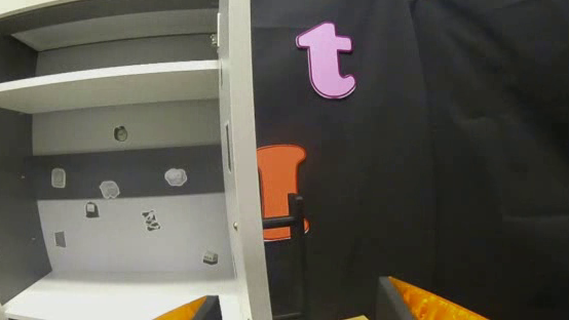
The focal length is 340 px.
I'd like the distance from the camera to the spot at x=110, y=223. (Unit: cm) 30.0 centimeters
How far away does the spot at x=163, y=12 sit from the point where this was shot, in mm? 235 millimeters
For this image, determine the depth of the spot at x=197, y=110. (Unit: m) 0.322 meters
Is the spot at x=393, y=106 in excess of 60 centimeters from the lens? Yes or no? No
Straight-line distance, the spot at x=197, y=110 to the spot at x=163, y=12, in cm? 11.9 centimeters
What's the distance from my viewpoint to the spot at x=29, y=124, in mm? 267 millimeters
